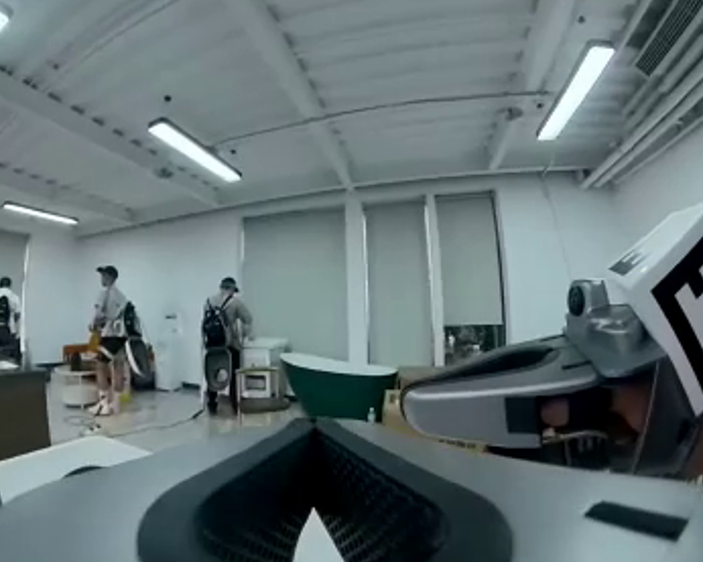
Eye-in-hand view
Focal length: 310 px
Prompt: Depth reading at the surface at <131, 100>?
Response: Depth: 6.2 feet.

Prompt: Depth reading at the surface at <234, 331>?
Response: Depth: 10.8 feet.

Prompt: Depth reading at the surface at <437, 400>?
Response: Depth: 0.5 feet.

Prompt: Depth reading at the surface at <179, 165>?
Response: Depth: 10.2 feet.

Prompt: Depth reading at the surface at <108, 368>?
Response: Depth: 9.0 feet.

